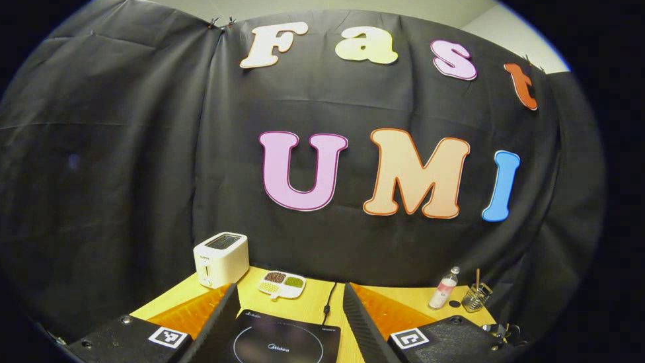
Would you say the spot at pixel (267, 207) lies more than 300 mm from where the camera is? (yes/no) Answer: yes
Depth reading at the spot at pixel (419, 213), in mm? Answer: 707 mm
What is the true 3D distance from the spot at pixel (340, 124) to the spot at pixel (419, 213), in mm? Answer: 458 mm
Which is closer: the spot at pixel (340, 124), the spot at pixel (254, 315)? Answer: the spot at pixel (254, 315)
